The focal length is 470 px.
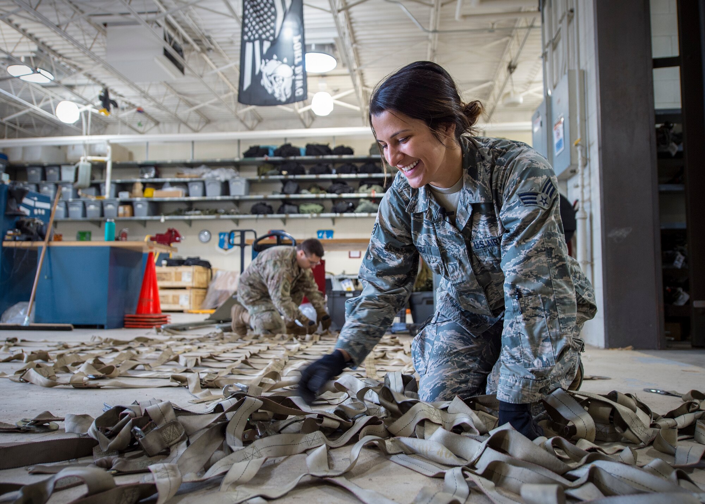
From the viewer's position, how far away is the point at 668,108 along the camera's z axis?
4125 mm

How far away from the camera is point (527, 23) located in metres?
8.02

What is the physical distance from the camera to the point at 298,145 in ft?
40.0

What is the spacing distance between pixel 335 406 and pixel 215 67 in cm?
976

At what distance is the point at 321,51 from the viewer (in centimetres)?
900

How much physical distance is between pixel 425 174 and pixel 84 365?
188cm

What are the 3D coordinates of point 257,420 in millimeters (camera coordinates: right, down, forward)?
(-258, 455, 1260)

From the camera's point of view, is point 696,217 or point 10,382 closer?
point 10,382

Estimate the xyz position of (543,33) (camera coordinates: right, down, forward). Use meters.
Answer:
(2.12, -2.42, 5.16)

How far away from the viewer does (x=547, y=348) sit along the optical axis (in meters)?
1.11

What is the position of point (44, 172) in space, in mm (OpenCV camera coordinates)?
(-7854, -2016, 11883)

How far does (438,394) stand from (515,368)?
0.48 meters

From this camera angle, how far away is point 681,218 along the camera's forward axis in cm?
437

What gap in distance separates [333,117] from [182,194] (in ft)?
14.2

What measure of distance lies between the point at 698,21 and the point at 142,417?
15.2 ft

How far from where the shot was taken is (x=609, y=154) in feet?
11.7

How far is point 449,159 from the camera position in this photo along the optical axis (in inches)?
53.6

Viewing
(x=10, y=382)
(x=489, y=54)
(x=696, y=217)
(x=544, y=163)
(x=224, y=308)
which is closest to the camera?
(x=544, y=163)

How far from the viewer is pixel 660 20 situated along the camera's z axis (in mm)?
4195

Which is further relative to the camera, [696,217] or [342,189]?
[342,189]

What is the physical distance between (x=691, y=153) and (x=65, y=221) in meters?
13.1

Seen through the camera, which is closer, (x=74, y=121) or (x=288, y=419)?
(x=288, y=419)

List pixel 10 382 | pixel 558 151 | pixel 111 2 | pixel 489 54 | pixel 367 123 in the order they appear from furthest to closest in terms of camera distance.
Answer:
pixel 367 123
pixel 489 54
pixel 111 2
pixel 558 151
pixel 10 382
